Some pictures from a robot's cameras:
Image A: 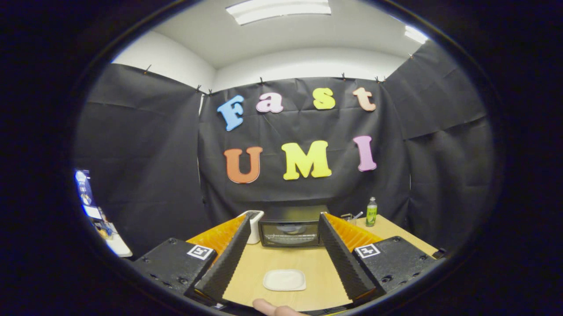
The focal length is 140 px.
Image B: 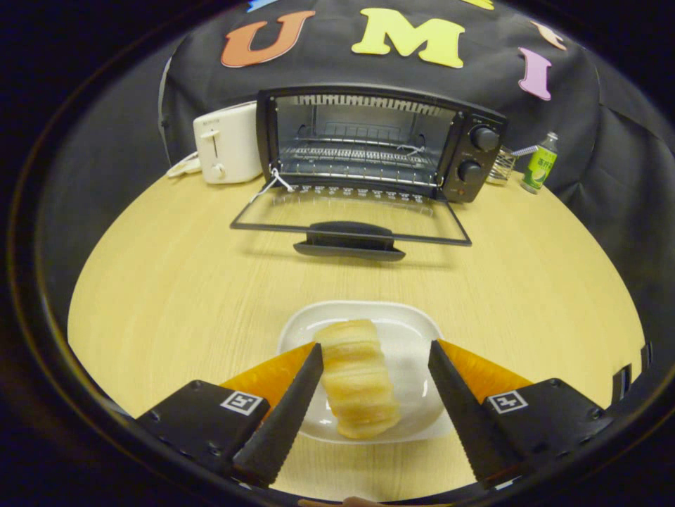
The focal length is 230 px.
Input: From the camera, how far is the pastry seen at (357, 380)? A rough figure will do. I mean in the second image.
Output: 114 mm
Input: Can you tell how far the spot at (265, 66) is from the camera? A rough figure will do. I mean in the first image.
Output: 1468 mm
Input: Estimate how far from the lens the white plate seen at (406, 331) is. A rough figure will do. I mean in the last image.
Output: 169 mm
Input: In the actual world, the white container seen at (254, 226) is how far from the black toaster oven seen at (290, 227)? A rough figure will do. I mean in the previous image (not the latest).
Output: 174 mm
